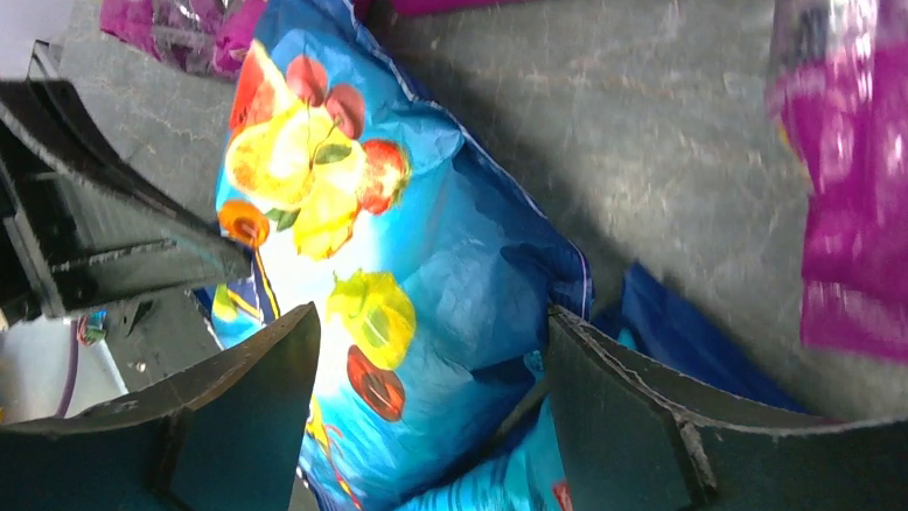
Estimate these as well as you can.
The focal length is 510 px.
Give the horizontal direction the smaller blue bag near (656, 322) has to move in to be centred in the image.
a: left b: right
a: left
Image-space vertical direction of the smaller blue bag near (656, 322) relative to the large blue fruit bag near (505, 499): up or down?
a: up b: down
a: up
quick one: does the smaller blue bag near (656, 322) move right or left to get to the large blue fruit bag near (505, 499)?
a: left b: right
a: left
